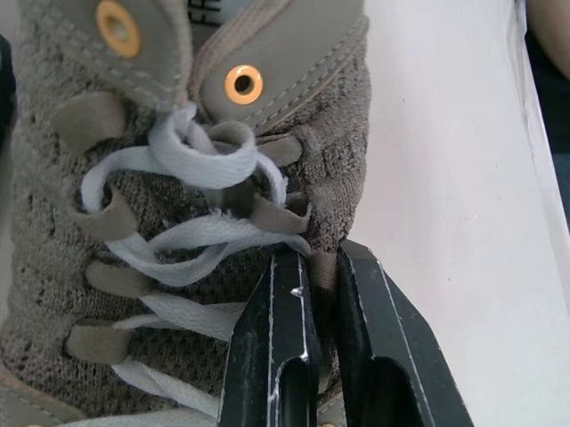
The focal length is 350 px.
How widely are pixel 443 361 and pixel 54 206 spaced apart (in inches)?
3.28

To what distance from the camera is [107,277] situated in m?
0.080

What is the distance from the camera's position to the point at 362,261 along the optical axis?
0.264ft

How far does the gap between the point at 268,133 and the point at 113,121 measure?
3.3 cm

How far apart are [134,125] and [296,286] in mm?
46

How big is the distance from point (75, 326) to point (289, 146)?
6.7 cm

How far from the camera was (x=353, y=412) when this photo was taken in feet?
0.214

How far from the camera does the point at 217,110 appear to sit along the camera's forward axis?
0.077m

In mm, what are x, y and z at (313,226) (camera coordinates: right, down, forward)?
(7, 3, 84)

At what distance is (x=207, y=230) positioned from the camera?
0.253 feet

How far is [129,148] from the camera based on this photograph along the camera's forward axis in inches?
2.80

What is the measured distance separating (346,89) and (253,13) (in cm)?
2.8

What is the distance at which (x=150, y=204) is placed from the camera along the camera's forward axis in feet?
0.254

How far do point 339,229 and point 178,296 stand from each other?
43 millimetres

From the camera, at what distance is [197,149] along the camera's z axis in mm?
71

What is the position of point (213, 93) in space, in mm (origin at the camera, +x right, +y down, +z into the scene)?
(-15, -26, 76)

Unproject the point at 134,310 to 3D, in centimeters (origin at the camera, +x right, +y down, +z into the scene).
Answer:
(-3.6, 2.3, 8.3)

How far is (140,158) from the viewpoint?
72 millimetres
